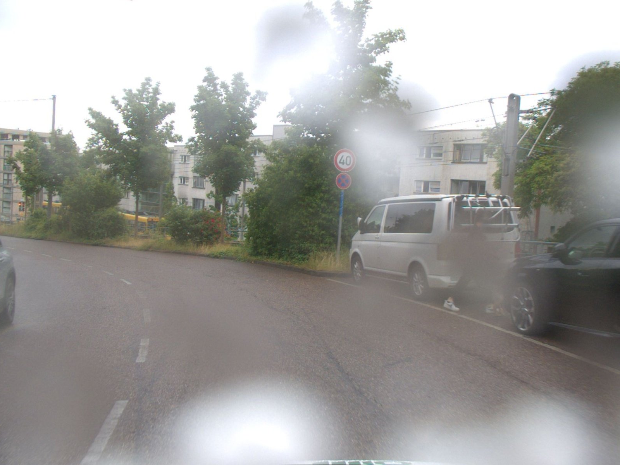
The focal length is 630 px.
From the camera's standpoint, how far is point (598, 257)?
7150 mm

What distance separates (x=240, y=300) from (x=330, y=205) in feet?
19.9

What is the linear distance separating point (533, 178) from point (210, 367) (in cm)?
2936

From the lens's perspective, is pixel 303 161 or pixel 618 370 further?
pixel 303 161

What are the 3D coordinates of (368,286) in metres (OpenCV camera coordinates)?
(1.35, 1.20, 14.41)

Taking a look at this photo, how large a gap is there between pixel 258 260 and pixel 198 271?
2.72 metres

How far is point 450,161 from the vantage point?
4974cm

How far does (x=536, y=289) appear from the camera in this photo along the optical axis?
848cm

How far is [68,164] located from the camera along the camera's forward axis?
3898 cm

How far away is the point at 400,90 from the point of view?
17753mm

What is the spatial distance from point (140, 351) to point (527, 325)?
515 cm

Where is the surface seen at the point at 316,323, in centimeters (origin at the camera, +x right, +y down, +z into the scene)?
(11, 134, 968)

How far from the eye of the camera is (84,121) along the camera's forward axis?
104 feet

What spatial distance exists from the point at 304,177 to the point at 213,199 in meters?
61.8

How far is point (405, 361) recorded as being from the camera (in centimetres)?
703

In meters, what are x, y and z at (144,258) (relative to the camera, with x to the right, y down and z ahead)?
(-6.64, 0.98, 25.31)

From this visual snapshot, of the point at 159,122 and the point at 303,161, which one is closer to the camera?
the point at 303,161

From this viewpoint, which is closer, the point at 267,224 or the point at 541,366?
the point at 541,366

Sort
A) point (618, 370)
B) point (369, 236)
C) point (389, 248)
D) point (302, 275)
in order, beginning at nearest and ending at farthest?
point (618, 370) → point (389, 248) → point (369, 236) → point (302, 275)

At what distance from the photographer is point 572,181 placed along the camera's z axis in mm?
28510

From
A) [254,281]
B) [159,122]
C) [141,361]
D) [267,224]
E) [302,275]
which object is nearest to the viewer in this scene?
[141,361]

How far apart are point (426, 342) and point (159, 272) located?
12.5 meters

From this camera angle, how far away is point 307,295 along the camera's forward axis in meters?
12.9
